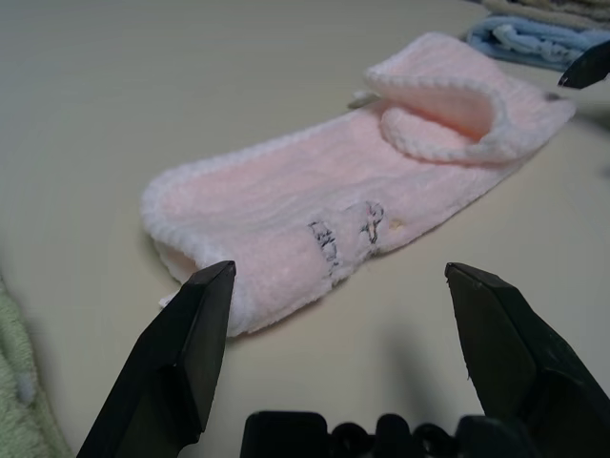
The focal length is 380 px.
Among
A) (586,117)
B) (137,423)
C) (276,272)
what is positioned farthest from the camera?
(586,117)

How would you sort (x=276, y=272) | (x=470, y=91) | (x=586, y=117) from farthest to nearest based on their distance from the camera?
(x=586, y=117) > (x=470, y=91) > (x=276, y=272)

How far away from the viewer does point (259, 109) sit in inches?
12.34

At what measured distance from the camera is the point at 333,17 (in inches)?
23.37

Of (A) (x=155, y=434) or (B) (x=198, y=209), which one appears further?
(B) (x=198, y=209)

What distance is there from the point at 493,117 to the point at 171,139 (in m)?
0.225

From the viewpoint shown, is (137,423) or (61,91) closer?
(137,423)

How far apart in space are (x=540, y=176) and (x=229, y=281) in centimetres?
25.8

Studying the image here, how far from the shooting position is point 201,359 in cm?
8.3

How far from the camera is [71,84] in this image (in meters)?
0.339

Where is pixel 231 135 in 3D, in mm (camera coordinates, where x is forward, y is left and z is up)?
(278, 55, 70)

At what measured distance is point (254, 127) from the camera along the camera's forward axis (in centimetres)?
28.8

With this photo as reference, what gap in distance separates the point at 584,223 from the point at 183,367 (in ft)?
0.854

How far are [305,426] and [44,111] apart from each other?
0.345 meters

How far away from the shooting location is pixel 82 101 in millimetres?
317

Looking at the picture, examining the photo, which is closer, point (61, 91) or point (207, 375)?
point (207, 375)

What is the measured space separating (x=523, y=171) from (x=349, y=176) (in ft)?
0.455

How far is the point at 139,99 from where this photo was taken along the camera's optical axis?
320mm

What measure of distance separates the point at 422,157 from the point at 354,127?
5.8 cm

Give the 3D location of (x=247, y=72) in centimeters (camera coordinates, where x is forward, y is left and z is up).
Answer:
(37.6, 5.8, 15.9)

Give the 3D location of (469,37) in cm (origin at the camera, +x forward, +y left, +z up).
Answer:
(51.0, -22.4, 26.4)

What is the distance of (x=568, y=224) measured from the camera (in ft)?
0.771

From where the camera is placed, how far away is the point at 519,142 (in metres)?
0.252
